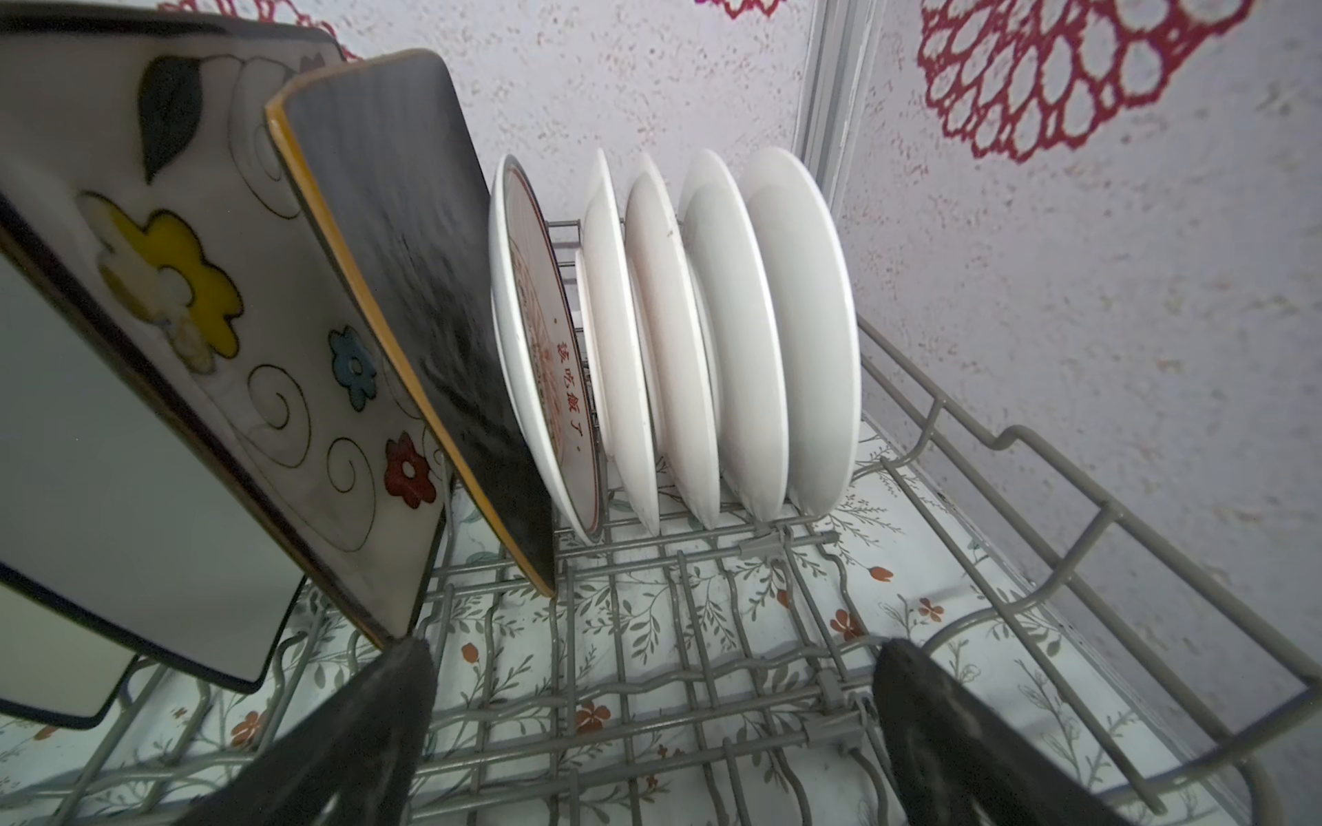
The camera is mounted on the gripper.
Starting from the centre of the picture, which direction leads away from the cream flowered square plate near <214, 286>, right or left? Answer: right
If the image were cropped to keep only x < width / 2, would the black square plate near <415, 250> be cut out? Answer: no
